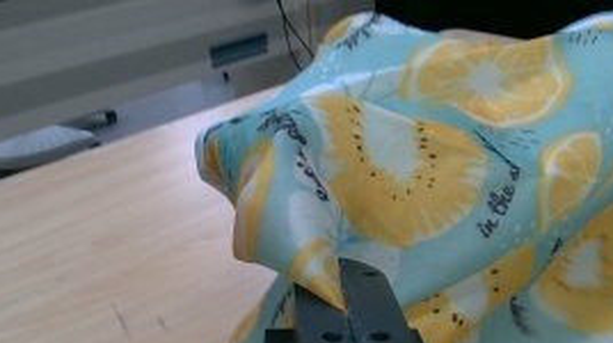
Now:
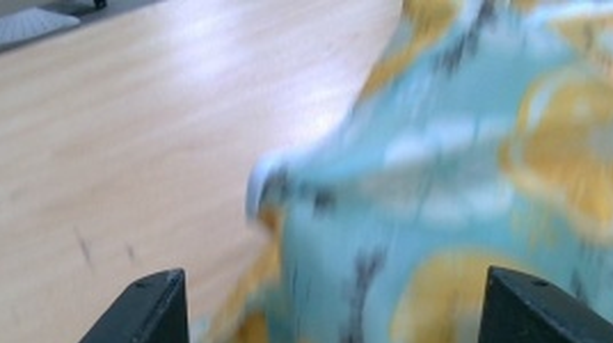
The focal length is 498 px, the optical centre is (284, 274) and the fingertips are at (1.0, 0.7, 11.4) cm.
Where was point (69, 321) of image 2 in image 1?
out of view
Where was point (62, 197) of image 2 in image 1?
[100, 279]
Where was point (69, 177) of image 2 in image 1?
[105, 263]
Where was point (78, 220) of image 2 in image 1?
[115, 298]
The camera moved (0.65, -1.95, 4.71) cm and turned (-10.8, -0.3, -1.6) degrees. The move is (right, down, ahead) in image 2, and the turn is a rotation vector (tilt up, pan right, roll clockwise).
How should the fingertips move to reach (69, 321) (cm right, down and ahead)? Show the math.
Match in image 1: out of view, so can't triangulate
Depth by eye ≈ 23.8 cm
Right of the camera = (x − centre x) × depth ÷ focal length = (69 − 284) × 23.8 ÷ 498 = -10.3 cm
Down from the camera = (y − centre y) × depth ÷ focal length = (321 − 274) × 23.8 ÷ 498 = 2.2 cm
From the fingertips = (right, down, depth) − fingertips = (-10.3, 2.2, 23.8) − (1.0, 0.7, 11.4) = (-11.3, 1.5, 12.4) cm
Between the fingers? no
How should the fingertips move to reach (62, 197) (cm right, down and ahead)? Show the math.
Match in image 1: (100, 279)
Lens distortion: small
Corrected for the turn = (100, 279) rotated by (10.8, 0.3, 1.6) degrees = (101, 179)
Disparity in x = 101 − 62 = 39 px
Pixels from centre = 101 − 284 = -183 px
Depth = (focal length × move right − pixels from centre × move ahead) ÷ disparity = (498 × 0.65 − (-183) × 4.71) ÷ 39 = (323.7 − (-861.93)) ÷ 39 = 1185.63 ÷ 39 = 30.4 cm
Right of the camera = (x − centre x) × depth ÷ focal length = (62 − 284) × 30.4 ÷ 498 = -13.6 cm
Down from the camera = (y − centre y) × depth ÷ focal length = (197 − 274) × 30.4 ÷ 498 = -4.7 cm
From the fingertips = (right, down, depth) − fingertips = (-13.6, -4.7, 30.4) − (1.0, 0.7, 11.4) = (-14.6, -5.4, 19.0) cm
Between the fingers? no
